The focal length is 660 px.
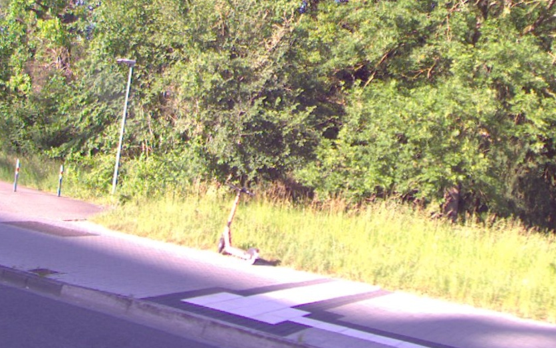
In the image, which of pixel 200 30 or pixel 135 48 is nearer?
pixel 200 30

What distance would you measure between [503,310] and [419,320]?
2185mm

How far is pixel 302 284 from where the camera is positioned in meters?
9.57

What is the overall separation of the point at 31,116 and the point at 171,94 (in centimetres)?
1585

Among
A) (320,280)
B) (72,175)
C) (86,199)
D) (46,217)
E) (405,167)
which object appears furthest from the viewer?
(72,175)

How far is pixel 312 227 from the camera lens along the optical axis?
13027mm

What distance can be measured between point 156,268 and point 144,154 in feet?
50.0

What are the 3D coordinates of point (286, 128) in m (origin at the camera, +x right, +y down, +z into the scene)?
(0.24, -1.27, 19.52)

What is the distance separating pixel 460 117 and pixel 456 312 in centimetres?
982

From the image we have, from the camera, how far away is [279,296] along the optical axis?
322 inches

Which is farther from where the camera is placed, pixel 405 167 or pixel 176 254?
pixel 405 167

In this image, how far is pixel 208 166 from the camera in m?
22.2

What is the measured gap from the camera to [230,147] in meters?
20.7

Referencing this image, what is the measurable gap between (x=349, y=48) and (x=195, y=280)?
12.9m

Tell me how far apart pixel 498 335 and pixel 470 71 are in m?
13.9

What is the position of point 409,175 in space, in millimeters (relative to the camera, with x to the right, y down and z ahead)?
(3819, 36, 19315)

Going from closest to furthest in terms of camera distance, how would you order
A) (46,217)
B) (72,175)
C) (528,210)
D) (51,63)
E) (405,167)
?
(46,217) < (405,167) < (72,175) < (528,210) < (51,63)

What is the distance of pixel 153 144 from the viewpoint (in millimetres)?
24117

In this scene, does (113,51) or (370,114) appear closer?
(370,114)

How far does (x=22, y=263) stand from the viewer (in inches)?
335

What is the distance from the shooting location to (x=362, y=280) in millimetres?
10586

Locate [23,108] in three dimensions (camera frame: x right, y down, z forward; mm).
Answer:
(-14217, -3516, 36470)

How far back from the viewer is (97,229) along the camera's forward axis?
13.2 meters
